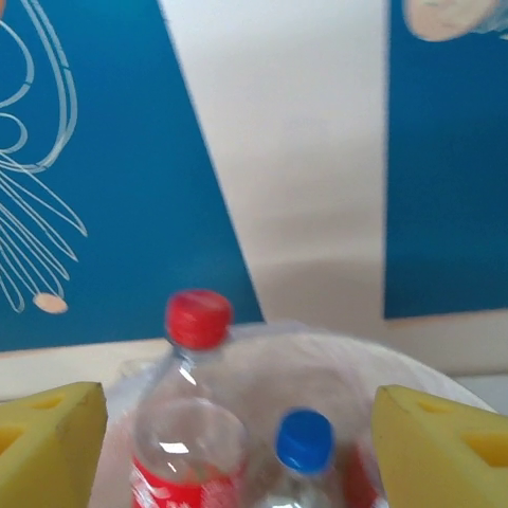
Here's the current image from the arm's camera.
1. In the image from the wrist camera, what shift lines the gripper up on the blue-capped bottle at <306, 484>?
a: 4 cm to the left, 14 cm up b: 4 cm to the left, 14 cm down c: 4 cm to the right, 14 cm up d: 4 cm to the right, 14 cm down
d
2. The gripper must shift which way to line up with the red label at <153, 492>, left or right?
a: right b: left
b
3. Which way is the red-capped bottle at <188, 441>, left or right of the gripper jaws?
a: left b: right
a
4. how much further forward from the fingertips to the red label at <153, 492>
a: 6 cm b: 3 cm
a
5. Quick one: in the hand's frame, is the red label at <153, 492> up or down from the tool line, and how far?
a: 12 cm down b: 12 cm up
a
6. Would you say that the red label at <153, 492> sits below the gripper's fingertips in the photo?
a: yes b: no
a
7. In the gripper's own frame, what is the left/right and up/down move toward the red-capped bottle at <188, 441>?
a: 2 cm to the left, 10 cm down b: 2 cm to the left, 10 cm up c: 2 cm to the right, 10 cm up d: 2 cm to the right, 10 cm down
a
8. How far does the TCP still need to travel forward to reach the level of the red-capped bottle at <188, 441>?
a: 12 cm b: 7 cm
b
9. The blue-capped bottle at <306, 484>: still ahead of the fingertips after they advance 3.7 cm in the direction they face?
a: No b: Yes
b
